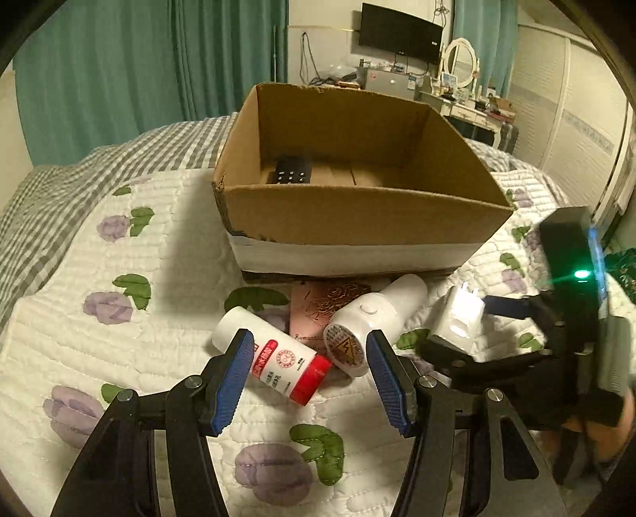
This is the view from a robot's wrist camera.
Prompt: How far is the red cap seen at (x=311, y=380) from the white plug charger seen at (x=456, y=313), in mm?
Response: 136 millimeters

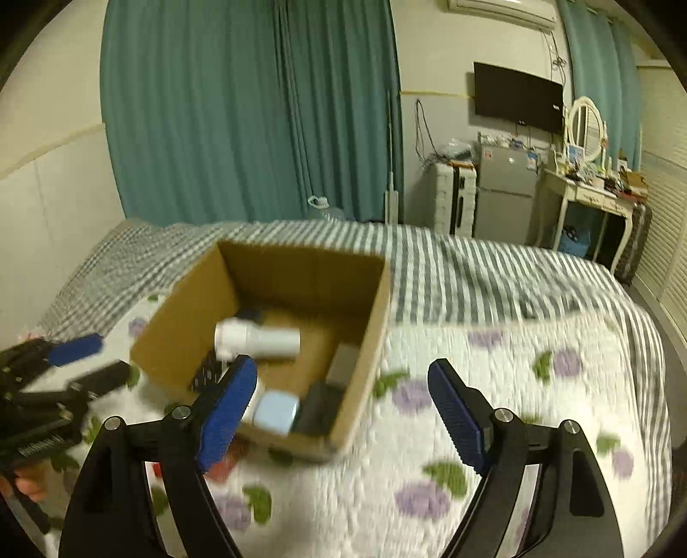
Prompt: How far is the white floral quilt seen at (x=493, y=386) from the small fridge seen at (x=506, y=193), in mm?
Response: 1652 millimeters

